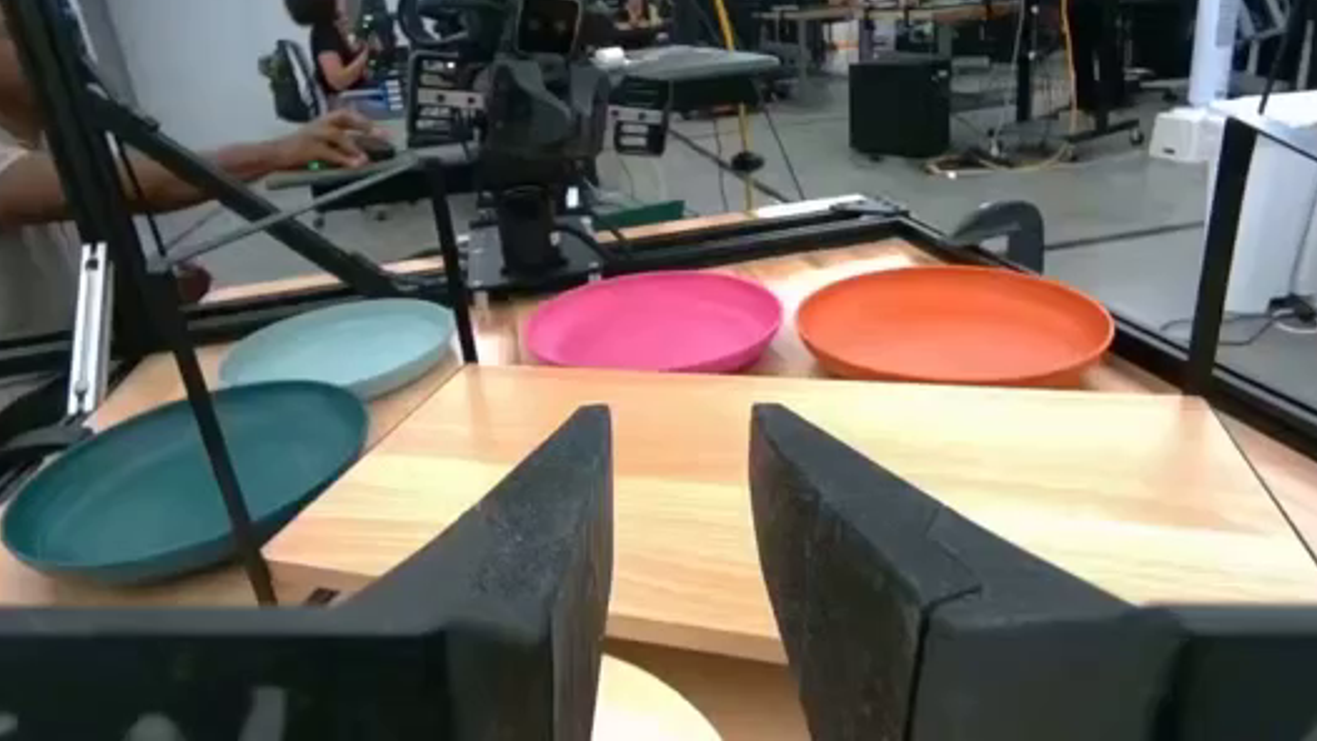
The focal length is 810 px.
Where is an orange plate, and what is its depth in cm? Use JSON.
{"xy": [945, 324], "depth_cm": 58.7}
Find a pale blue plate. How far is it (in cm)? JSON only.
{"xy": [364, 344], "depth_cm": 65.5}
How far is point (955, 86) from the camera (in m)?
4.28
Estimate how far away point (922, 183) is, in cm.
354.8
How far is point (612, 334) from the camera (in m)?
0.63
